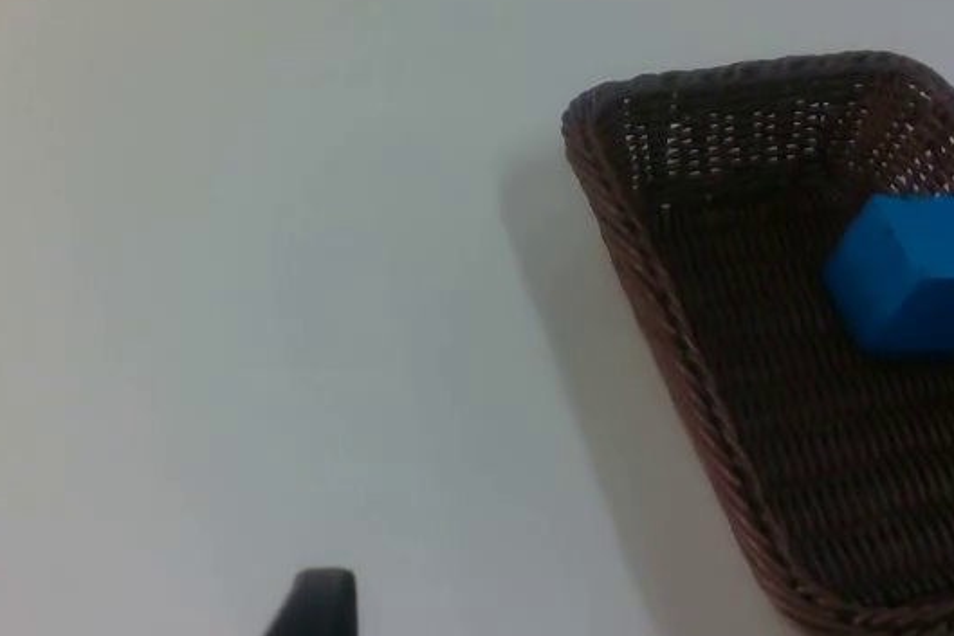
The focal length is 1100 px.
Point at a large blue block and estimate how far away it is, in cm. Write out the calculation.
Location: (898, 274)
Opposite edges: (891, 195), (891, 357)
Apparent size = 357 - 195 = 162 px
Physical size ≈ 7.1 cm
Depth = focal length × physical size / apparent size = 1100 × 7.1 / 162 = 48.2 cm
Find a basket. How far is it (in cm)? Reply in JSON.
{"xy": [671, 337], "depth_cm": 43.3}
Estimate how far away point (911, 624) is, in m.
0.354
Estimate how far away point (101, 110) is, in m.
0.610
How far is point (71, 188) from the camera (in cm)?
56.8
